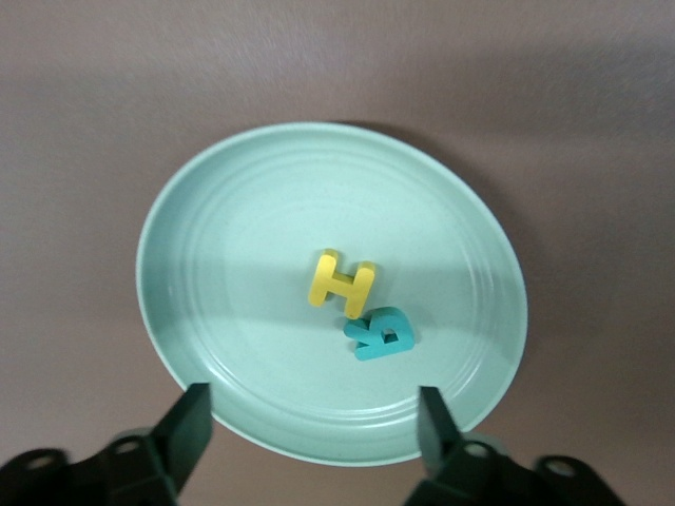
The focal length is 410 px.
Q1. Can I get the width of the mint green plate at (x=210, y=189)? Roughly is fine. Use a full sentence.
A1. Edge to edge, the mint green plate at (x=210, y=189) spans 19 centimeters.

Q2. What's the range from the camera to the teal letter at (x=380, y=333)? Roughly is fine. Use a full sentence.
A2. The estimated depth of the teal letter at (x=380, y=333) from the camera is 22 centimeters.

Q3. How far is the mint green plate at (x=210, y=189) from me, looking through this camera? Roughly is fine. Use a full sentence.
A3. The camera is separated from the mint green plate at (x=210, y=189) by 20 centimeters.

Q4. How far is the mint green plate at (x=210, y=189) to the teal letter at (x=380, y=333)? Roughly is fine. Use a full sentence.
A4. The vector from the mint green plate at (x=210, y=189) to the teal letter at (x=380, y=333) has a length of 12 centimeters.

